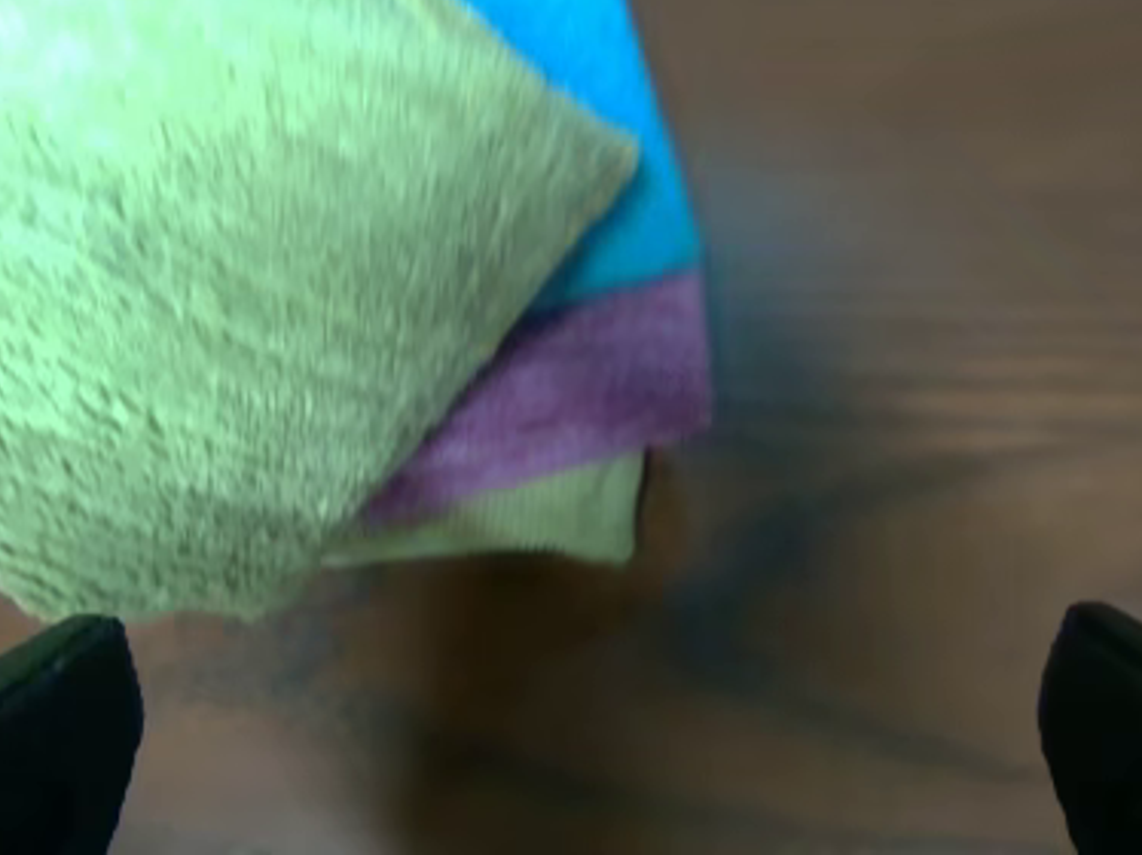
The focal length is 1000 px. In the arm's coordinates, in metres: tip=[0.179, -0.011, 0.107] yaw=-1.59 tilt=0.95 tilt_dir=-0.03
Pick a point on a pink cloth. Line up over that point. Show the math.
Pink cloth: pixel (587, 392)
Spot straight below the gripper: (554, 751)
Error right in the picture ≈ 0.005 m
Error up in the picture ≈ 0.060 m
Picture right, in the arm's axes = (cos(yaw), sin(yaw)) = (cos(-1.59), sin(-1.59)) = (-0.019, -1.000)
Picture up, in the arm's axes = (-sin(yaw), cos(yaw)) = (1.000, -0.019)
Move = error right × picture right + error up × picture up = 0.005 × (-0.019, -1.000) + 0.060 × (1.000, -0.019) = (0.060, -0.006) m
New position = tip + move = (0.179, -0.011) + (0.060, -0.006) = (0.239, -0.017) m
Distance to move = √(0.060² + (-0.006)²) = 0.060 m
Lined up before the move (within 0.02 m)? 0.060 ≥ 0.02, so no
